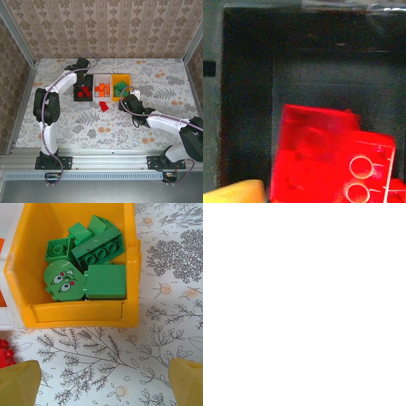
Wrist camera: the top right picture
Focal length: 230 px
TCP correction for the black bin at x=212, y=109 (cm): 5 left / 3 up
